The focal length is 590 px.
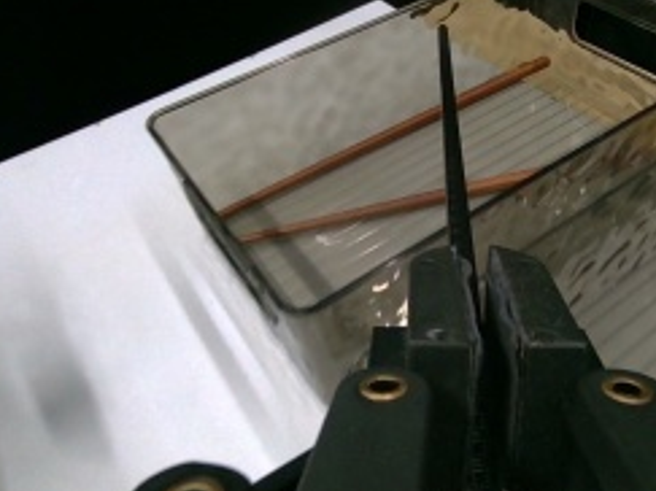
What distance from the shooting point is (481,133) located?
1.179 ft

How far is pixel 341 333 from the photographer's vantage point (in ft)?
0.699

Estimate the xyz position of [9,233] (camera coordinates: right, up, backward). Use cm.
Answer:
(-18.8, 0.7, -38.1)

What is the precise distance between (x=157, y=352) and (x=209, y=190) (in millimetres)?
92

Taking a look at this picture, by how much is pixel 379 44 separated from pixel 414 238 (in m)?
0.117

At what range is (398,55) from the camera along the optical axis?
0.348 m

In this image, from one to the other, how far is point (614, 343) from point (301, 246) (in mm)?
166

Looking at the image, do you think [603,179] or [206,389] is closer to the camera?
[603,179]

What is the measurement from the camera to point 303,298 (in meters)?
0.299

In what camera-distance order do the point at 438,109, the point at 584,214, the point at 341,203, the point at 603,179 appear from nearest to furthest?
the point at 584,214
the point at 603,179
the point at 341,203
the point at 438,109

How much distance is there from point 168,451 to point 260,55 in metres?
0.325

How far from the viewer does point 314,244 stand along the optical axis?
32.4 centimetres

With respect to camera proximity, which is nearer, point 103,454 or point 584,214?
point 584,214

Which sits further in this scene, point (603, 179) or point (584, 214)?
point (603, 179)

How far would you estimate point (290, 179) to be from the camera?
35.6cm

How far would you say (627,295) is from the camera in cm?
26.1

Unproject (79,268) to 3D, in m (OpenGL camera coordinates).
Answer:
(-0.136, -0.013, -0.349)

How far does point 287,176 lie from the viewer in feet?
1.176

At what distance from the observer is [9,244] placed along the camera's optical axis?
0.375 metres

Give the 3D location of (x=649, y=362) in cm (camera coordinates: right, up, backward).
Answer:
(13.9, -5.1, -23.7)

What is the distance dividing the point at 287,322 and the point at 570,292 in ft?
0.412

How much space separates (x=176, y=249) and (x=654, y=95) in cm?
29.0

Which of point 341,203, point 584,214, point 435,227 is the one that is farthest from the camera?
point 341,203
